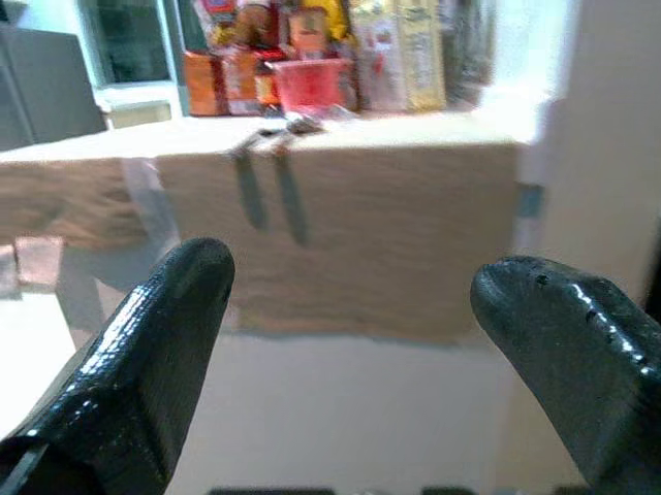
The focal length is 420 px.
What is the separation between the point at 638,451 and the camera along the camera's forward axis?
0.199ft

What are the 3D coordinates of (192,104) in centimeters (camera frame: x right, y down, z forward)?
(-28.6, -28.4, 85.5)

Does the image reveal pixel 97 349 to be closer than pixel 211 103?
Yes

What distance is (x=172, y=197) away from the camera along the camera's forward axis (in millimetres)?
430

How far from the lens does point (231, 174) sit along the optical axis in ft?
1.333

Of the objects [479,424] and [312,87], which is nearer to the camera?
[479,424]

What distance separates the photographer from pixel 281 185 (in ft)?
1.314

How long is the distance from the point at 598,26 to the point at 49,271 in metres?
0.575

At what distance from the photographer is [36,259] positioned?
0.484 meters

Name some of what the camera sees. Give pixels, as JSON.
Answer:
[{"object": "cutlery", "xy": [266, 134]}]

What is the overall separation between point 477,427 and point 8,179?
1.945 ft

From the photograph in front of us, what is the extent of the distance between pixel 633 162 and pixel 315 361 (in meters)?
0.369

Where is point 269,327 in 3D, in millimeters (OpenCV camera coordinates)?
(-74, 97, 488)

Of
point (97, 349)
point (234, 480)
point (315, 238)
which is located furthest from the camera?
point (234, 480)

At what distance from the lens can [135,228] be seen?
0.455 metres

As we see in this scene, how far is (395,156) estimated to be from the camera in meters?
0.370

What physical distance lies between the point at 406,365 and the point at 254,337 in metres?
0.180

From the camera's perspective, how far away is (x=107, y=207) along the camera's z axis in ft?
1.447
